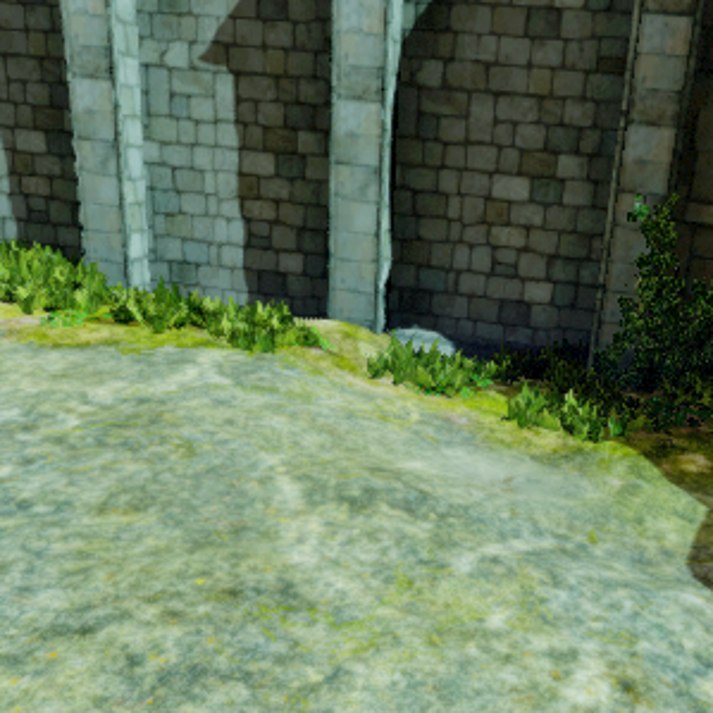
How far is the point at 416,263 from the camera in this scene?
10777 millimetres

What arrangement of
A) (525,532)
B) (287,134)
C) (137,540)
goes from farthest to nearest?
(287,134)
(525,532)
(137,540)

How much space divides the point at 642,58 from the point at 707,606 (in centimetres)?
684

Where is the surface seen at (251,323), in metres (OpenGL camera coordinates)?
(-1.12, 0.31, -9.44)

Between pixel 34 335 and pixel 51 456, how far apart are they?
11.7ft

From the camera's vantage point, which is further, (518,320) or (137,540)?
(518,320)

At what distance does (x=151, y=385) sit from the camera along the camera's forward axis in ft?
24.9

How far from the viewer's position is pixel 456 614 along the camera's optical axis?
3900mm

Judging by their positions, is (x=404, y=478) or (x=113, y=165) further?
(x=113, y=165)

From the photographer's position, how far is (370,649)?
359 centimetres

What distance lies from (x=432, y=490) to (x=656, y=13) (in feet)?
20.9

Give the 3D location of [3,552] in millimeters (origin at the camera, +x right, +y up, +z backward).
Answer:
(-1906, -1130, -4605)

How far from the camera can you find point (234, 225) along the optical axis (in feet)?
38.5

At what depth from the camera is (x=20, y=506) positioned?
16.9 feet

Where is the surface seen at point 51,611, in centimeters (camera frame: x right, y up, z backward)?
(-147, -130, -401)

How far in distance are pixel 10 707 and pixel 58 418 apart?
359 centimetres

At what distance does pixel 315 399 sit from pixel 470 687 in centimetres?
470

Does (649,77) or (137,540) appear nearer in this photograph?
(137,540)

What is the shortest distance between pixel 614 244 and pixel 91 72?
23.6 feet

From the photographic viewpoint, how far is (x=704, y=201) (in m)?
9.25

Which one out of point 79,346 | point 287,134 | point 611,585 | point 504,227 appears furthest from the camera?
point 287,134

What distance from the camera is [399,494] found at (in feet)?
17.9

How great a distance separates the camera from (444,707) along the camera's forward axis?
320 centimetres
